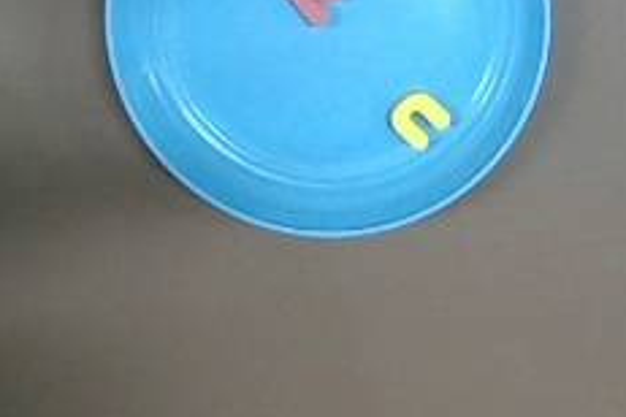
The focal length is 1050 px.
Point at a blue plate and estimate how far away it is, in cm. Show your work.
Location: (329, 12)
Edges: (107, 20), (548, 20)
Size in the image = 548 − 107 = 441 px
Physical size ≈ 19.7 cm
Depth = focal length × physical size / size in the image = 1050 × 19.7 / 441 = 46.9 cm
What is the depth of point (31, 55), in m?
0.486
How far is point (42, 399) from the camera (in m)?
0.534
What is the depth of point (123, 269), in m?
0.518
